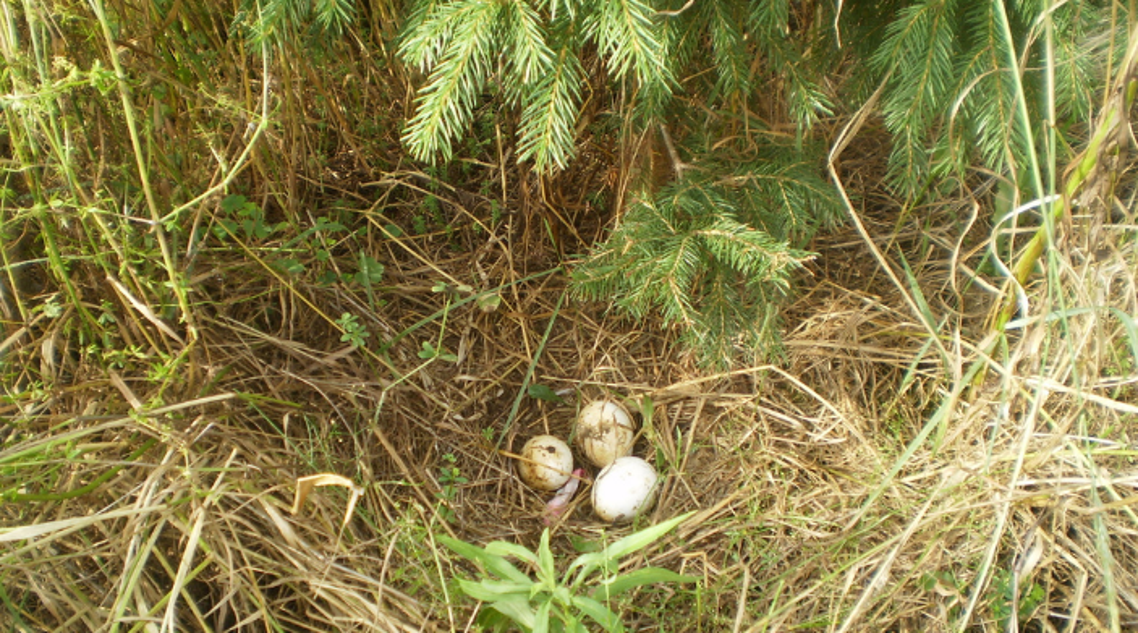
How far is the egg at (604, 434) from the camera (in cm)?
90.4
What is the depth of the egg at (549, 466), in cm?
88.6
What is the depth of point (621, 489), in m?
0.85
